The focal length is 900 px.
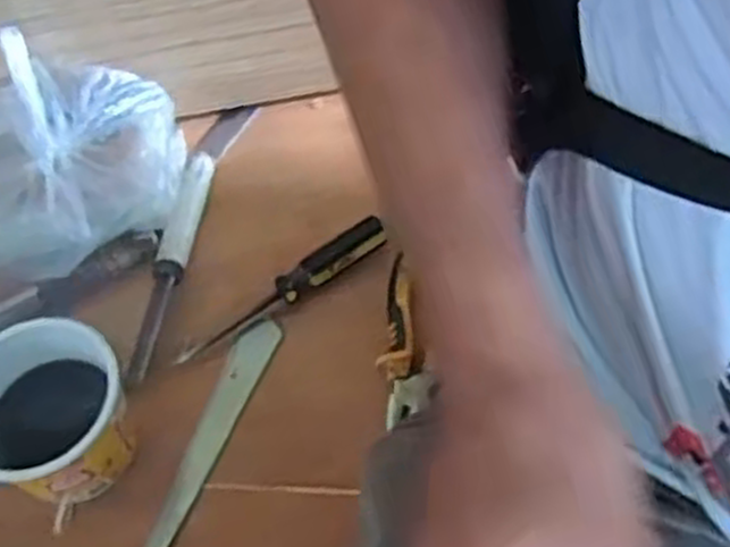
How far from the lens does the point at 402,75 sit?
1.089 ft

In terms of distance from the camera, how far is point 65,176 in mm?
609

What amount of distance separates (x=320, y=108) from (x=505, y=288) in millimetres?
436

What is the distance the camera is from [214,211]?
2.149 feet

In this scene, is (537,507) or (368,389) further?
(368,389)

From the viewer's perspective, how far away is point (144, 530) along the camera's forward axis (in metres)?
0.55

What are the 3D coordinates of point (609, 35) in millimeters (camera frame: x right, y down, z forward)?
(86, -84, 316)

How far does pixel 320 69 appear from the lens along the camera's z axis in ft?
2.29

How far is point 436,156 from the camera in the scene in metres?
0.32

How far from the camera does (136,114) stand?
2.114 ft

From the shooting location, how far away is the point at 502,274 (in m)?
0.31

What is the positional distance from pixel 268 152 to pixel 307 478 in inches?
10.23

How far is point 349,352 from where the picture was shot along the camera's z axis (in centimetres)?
59.4

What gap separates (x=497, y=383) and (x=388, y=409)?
0.891ft

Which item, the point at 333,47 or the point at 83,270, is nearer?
the point at 333,47

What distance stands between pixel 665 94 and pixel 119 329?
446 mm

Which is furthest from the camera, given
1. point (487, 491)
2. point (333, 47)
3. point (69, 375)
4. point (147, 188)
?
point (147, 188)

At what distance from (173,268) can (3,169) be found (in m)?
0.14

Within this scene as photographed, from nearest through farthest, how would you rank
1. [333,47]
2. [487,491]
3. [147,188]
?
[487,491] < [333,47] < [147,188]

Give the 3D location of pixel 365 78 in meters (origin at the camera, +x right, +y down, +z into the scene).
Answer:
(0.000, -0.072, 0.332)

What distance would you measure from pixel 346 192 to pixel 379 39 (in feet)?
1.09

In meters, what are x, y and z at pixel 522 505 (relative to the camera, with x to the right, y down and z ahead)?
(0.049, 0.072, 0.284)
